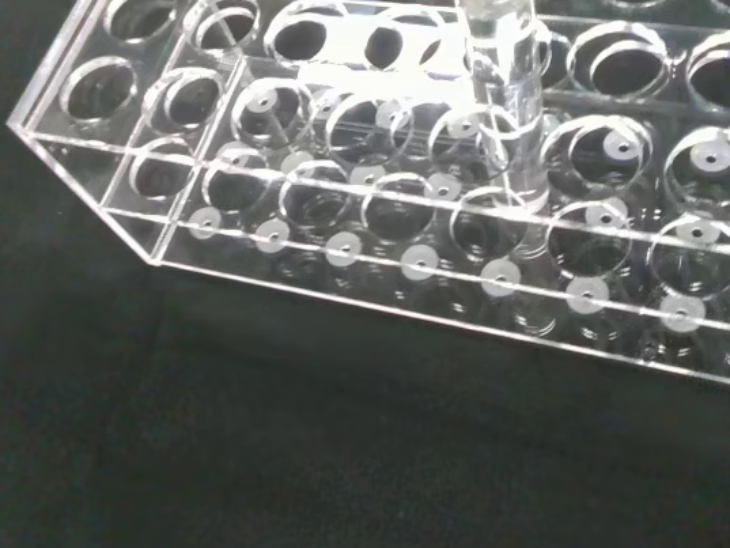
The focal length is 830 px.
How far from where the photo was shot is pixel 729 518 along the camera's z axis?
19.4cm

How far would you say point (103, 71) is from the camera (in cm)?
20.9

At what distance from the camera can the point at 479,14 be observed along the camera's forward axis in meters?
0.17

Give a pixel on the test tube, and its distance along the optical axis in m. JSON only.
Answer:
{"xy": [507, 87], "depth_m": 0.182}

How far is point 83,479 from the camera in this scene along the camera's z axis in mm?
236

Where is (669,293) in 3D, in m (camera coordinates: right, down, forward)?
(0.079, 0.005, 0.216)

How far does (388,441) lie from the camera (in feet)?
0.72

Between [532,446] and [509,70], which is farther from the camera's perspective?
[532,446]

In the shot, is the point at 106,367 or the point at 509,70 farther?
the point at 106,367

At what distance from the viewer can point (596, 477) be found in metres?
0.20

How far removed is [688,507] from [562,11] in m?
0.12

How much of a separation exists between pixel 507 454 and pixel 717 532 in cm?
5.1

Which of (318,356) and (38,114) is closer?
(38,114)

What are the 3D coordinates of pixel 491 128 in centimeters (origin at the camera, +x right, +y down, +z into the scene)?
(3.0, -3.5, 19.6)

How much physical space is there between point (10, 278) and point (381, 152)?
0.13 m

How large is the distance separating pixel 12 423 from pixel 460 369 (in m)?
0.13

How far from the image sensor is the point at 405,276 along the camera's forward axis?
0.24 meters

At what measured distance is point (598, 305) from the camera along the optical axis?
22.2 cm
